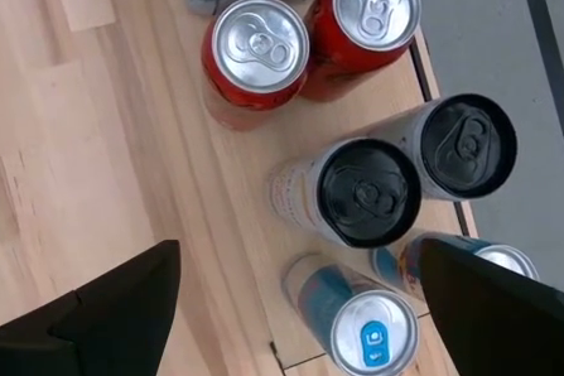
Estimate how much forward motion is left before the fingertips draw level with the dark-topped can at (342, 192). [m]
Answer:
0.094 m
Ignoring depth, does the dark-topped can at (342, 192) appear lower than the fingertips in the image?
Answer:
no
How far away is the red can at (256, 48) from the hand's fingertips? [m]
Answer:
0.151 m
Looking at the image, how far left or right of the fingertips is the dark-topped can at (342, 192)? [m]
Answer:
right 0.028 m
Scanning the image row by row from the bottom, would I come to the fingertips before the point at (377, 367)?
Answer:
no
